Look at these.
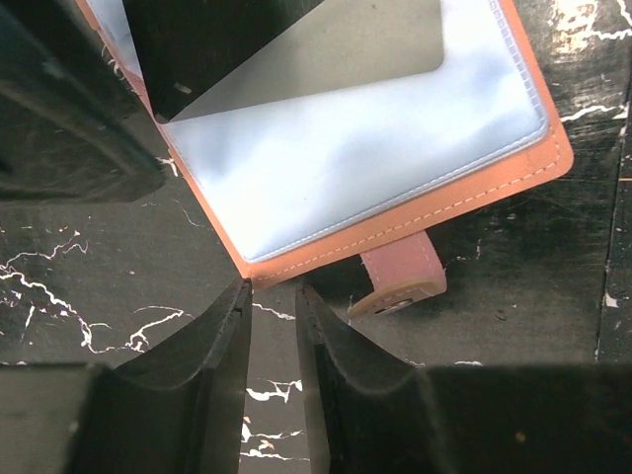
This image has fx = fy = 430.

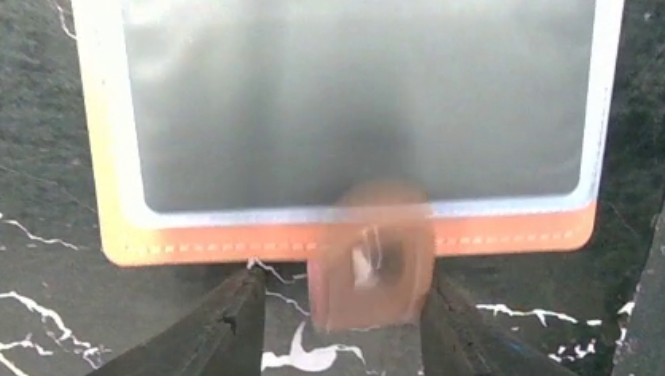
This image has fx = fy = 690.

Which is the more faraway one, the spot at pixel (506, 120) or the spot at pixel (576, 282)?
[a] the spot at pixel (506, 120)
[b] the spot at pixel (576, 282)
[b] the spot at pixel (576, 282)
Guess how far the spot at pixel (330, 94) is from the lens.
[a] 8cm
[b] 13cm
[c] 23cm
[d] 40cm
[b] 13cm
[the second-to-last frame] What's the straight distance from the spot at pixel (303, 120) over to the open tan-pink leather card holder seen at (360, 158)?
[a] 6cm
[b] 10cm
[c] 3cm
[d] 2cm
[d] 2cm
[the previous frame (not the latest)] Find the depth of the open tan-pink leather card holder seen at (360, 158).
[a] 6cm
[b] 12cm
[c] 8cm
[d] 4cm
[b] 12cm
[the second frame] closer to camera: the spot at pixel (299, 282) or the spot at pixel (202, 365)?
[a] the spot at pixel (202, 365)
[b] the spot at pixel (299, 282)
[a] the spot at pixel (202, 365)
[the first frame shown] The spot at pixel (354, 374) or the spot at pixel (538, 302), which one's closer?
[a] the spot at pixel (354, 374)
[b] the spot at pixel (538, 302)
[a] the spot at pixel (354, 374)
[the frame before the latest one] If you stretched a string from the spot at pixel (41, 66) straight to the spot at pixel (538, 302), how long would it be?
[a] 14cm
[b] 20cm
[a] 14cm
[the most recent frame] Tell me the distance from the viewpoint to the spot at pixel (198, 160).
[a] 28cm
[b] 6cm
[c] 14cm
[c] 14cm
